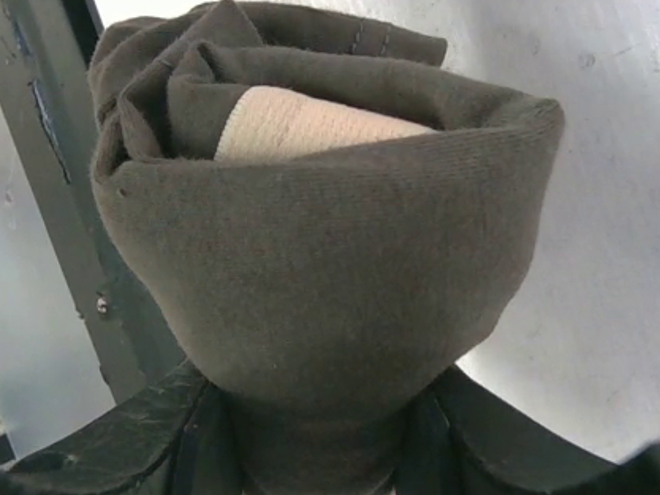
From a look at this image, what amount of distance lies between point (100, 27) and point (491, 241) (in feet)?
0.93

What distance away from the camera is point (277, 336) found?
0.295ft

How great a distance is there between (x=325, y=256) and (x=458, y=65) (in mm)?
107

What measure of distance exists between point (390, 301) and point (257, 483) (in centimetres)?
4.9

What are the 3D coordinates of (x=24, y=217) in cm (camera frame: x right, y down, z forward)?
(-20.9, -2.1, 46.9)

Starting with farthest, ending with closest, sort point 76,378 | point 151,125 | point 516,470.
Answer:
1. point 76,378
2. point 151,125
3. point 516,470

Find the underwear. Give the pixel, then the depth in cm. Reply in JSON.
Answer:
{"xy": [315, 241], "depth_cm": 8.1}

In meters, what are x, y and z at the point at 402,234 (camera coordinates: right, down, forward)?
(0.009, -0.001, 0.082)

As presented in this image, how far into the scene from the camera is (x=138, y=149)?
91 millimetres

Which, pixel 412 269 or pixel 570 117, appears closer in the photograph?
pixel 412 269

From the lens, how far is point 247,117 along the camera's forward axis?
8.9cm

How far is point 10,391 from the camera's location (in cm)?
65.3

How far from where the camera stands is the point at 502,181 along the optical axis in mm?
82

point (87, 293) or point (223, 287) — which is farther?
point (87, 293)

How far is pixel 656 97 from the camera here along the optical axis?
13.9 cm

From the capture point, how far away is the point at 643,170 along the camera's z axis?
145 millimetres

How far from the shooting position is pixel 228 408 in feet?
0.37

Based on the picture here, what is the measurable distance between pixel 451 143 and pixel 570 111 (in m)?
0.09
